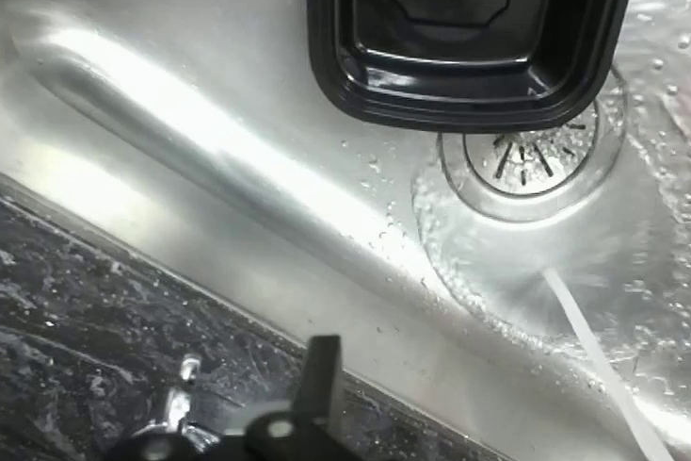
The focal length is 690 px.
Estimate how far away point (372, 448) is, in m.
0.319
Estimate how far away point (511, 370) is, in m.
0.458
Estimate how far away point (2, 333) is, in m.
0.269
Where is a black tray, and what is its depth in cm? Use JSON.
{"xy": [467, 21], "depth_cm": 36.7}
